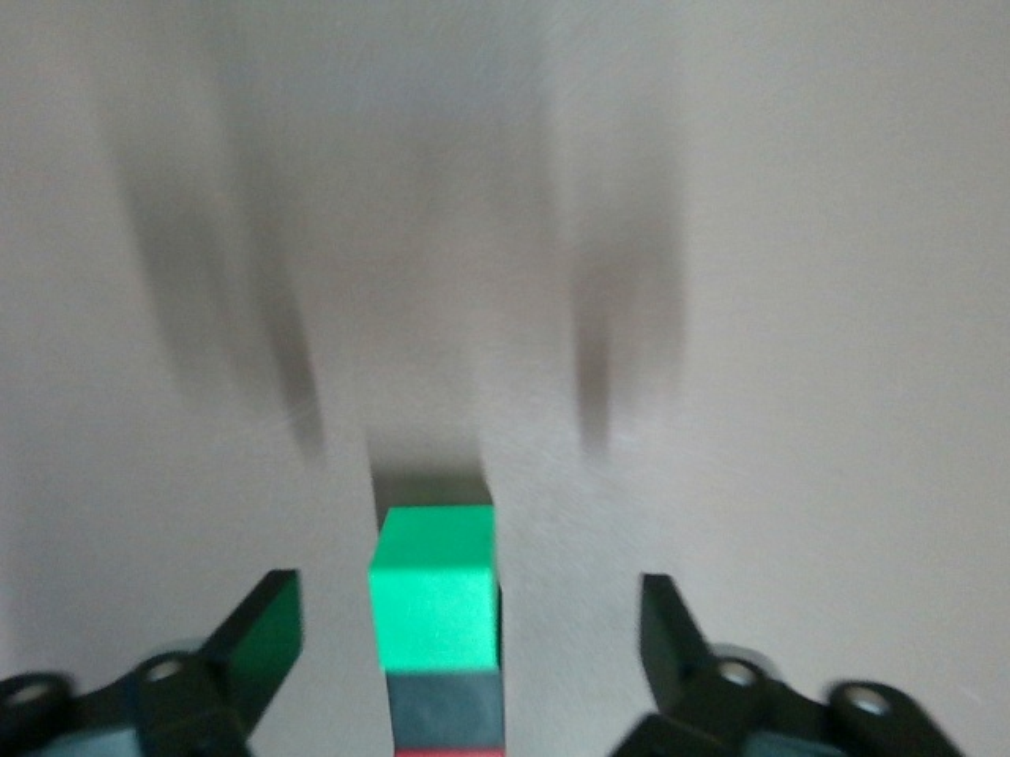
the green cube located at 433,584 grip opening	0.034 m
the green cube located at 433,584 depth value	0.163 m
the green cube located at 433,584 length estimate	0.050 m
